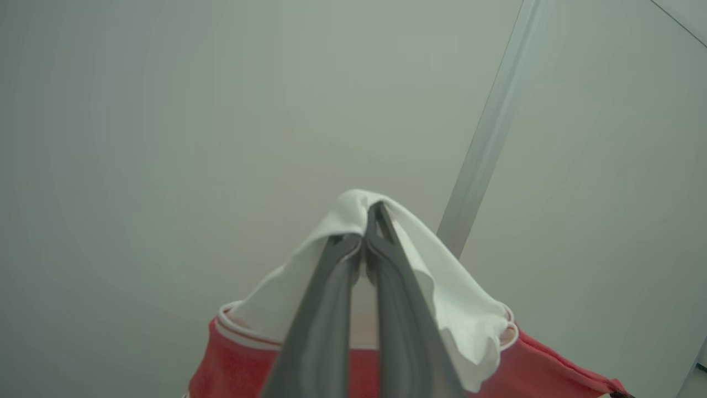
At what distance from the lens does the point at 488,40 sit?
0.468 meters

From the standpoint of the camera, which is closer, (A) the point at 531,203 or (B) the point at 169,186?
(B) the point at 169,186

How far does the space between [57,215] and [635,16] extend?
0.977 metres

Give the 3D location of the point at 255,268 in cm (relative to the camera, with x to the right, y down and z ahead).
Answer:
(-14.4, 11.5, 40.1)

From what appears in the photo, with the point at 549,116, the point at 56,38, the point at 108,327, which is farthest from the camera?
the point at 549,116

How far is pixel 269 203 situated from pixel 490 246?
0.435 m

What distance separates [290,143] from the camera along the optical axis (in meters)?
0.389

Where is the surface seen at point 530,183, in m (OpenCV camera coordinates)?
(0.358, -0.016, 0.537)

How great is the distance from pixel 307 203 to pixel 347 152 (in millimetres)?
98

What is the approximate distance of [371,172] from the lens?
0.436 meters

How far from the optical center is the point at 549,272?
1.982 ft

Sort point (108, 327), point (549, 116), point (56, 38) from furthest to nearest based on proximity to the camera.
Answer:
point (549, 116) > point (108, 327) > point (56, 38)

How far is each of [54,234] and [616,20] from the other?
0.952 meters

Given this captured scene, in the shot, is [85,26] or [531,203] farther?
[531,203]

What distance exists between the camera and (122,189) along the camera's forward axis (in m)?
0.331

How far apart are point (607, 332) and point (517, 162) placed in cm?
49.5

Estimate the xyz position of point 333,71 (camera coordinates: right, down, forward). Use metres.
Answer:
(-0.027, -0.177, 0.395)

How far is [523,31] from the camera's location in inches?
18.18

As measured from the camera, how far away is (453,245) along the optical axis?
51.4 cm

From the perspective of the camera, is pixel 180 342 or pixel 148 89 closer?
pixel 148 89

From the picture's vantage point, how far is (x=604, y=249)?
1.934ft

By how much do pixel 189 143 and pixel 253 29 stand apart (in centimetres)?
17.4

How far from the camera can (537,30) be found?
1.506 ft
